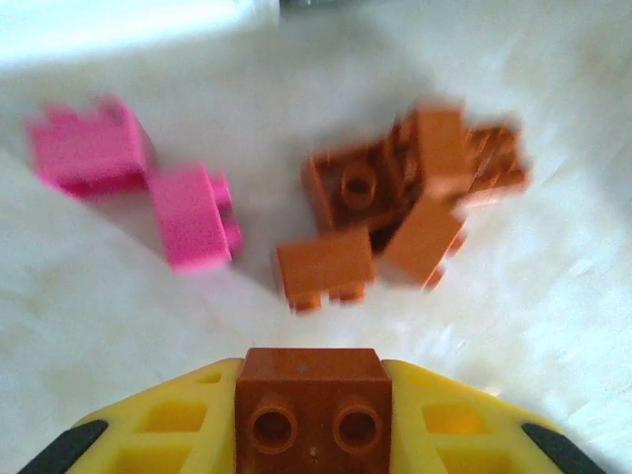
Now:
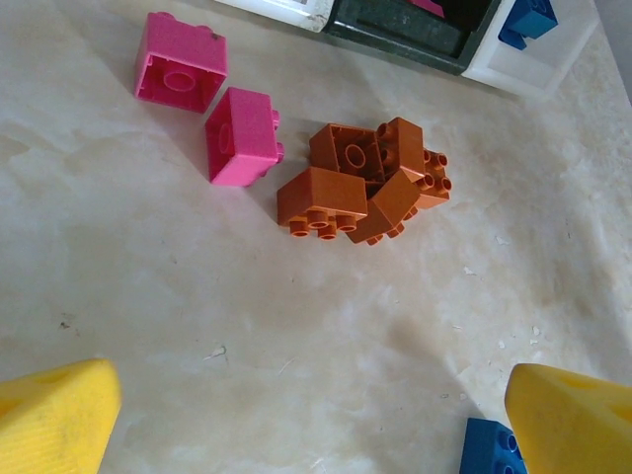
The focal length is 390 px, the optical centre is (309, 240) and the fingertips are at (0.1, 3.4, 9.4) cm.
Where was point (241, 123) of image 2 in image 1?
[170, 221]
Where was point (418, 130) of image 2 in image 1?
[453, 115]
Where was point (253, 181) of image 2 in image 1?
[232, 255]
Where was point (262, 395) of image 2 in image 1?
out of view
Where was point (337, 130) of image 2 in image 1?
[324, 163]
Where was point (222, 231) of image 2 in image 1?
[209, 327]
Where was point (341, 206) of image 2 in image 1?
[335, 283]
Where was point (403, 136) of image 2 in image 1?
[428, 134]
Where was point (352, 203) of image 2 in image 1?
[350, 274]
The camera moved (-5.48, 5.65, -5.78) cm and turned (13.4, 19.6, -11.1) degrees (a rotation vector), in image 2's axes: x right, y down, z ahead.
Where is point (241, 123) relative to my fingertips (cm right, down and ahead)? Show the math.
Match in image 1: (170, 221)
Lens distortion: small
With the camera's turn undone = (170, 221) rotated by (-13.4, -19.6, 11.1) degrees = (-13, 271)
Shift in x = -13 - 241 = -254 px
Pixels from centre = -13 - 309 = -322 px
Depth = (focal length · move right - pixels from centre · move ahead) / shift = (390 · (-5.48) - (-322) · (-5.78)) / (-254) = (-2137.2 - 1861.16) / (-254) = -3998.36 / (-254) = 15.7 cm
Right of the camera = (x - centre x) · depth / focal length = (241 - 309) · 15.7 / 390 = -2.7 cm
Down from the camera = (y - centre y) · depth / focal length = (123 - 240) · 15.7 / 390 = -4.7 cm
From the fingertips = (right, down, depth) - fingertips = (-2.7, -4.7, 15.7) - (0.1, 3.4, 9.4) = (-2.8, -8.1, 6.3) cm
Would closing now pinch that exact spot? no
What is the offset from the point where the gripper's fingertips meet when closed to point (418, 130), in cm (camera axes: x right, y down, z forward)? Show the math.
Match in image 1: (453, 115)
Lens distortion: small
With the camera's turn undone = (453, 115) rotated by (-13.4, -19.6, 11.1) degrees = (322, 230)
Shift in y = 230 - 130 = 100 px
Pixels from centre = 230 - 240 = -10 px
Depth = (focal length · move down - pixels from centre · move ahead) / shift = (390 · 5.65 - (-10) · (-5.78)) / 100 = (2203.5 - 57.8) / 100 = 2145.7 / 100 = 21.5 cm
Right of the camera = (x - centre x) · depth / focal length = (418 - 309) · 21.5 / 390 = 6.0 cm
Down from the camera = (y - centre y) · depth / focal length = (130 - 240) · 21.5 / 390 = -6.1 cm
From the fingertips = (right, down, depth) - fingertips = (6.0, -6.1, 21.5) - (0.1, 3.4, 9.4) = (5.9, -9.5, 12.1) cm
Would closing now pinch that exact spot? no
